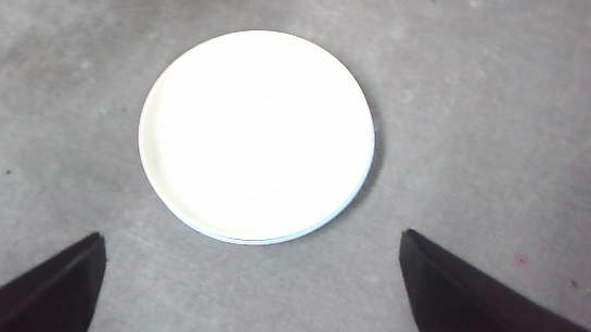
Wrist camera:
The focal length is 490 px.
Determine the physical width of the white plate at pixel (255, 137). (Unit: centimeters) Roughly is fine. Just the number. 20
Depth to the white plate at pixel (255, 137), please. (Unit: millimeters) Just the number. 453
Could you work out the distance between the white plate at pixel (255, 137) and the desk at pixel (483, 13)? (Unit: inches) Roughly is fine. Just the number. 11
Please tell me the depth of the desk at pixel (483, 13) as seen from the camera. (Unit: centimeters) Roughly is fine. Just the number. 50
